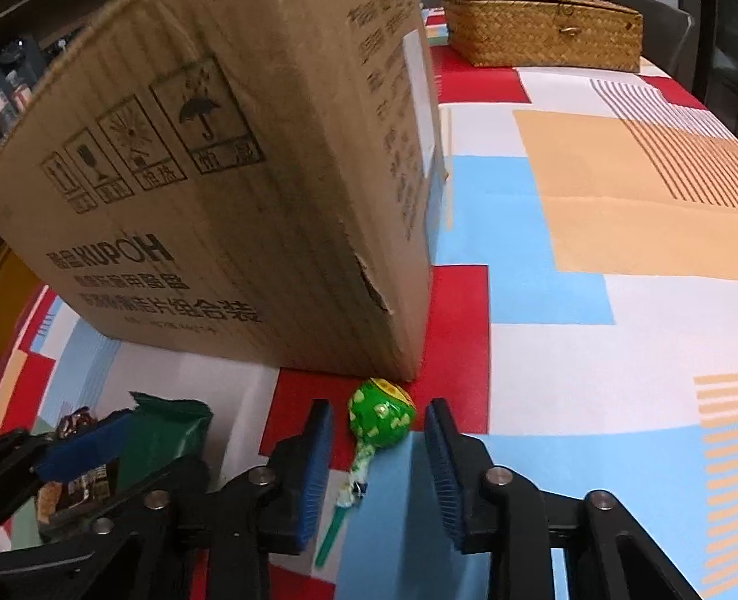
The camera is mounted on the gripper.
the point at column 133, row 437 distance from lens ... 12.0 cm
the point at column 540, row 52 distance from lens ... 31.1 cm
the point at column 649, row 296 distance from lens ... 13.6 cm
the point at column 655, row 508 distance from lens ... 8.4 cm
the point at column 460, row 322 distance from lens ... 15.6 cm
the point at column 572, row 557 distance from lens ... 5.8 cm
